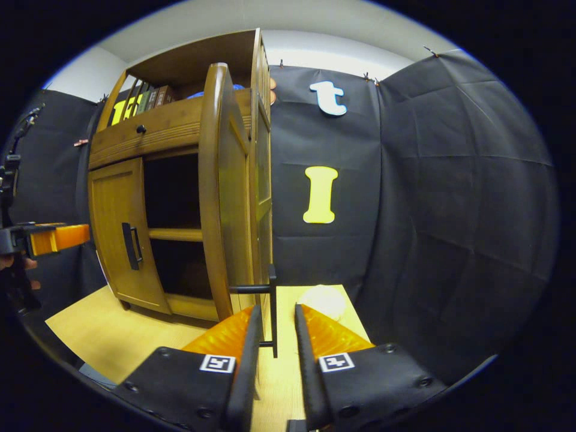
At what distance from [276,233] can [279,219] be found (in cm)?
8.8

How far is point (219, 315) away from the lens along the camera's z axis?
0.12m

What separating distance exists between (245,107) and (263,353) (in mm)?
729

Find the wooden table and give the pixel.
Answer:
(117, 336)

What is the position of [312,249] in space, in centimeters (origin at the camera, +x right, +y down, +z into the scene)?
(14.4, 21.4, 107.7)

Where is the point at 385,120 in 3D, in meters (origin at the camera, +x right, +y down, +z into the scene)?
(0.607, -0.659, 0.939)

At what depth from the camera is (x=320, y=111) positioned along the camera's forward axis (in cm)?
93.1

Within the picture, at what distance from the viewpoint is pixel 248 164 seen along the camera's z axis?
1.191 ft

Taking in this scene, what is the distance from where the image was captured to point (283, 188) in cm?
98.6

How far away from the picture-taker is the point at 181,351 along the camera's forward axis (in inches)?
2.22

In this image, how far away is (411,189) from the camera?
81.6 cm

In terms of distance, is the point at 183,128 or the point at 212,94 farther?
the point at 183,128

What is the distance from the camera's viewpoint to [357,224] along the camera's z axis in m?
1.08

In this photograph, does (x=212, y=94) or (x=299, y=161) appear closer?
(x=212, y=94)

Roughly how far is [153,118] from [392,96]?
1.23 m

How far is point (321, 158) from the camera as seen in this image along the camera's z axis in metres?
0.98

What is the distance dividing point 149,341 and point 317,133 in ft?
4.22
